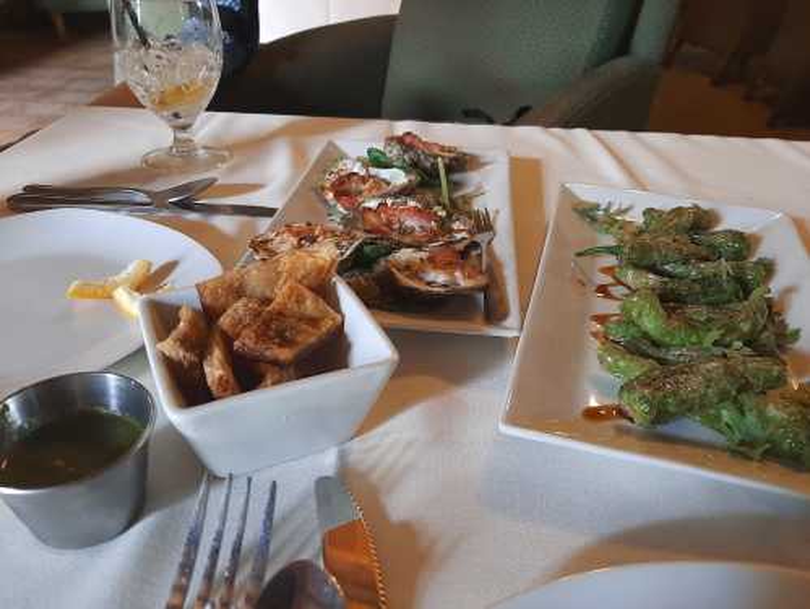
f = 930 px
How far does the camera sit from the spoon at pixel x=122, y=194, in mm? 714 mm
From this photo, how wide is the grilled green pepper at pixel x=697, y=387, in mm? 26 mm
Check which is bigger: the grilled green pepper at pixel x=697, y=387 or the butter knife at pixel x=133, y=207. the butter knife
52 mm of clearance, enough for the white square bowl at pixel x=281, y=405? (Y/N) N
how wide the seafood appetizer plate at pixel x=417, y=236 is, in mm? 179 mm
Pick the farther one: the seafood appetizer plate at pixel x=417, y=236 or the white square bowl at pixel x=281, y=405. the seafood appetizer plate
Which one is more in the foreground, the grilled green pepper at pixel x=697, y=387 or the butter knife at pixel x=133, y=207? the grilled green pepper
